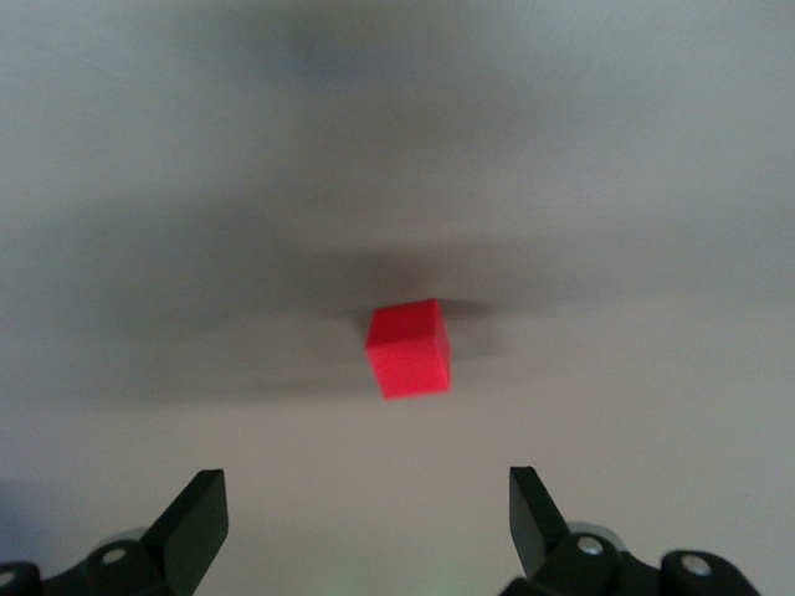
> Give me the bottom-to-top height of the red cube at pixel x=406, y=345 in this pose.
3.6 cm
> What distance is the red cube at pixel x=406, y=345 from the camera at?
23.2 cm
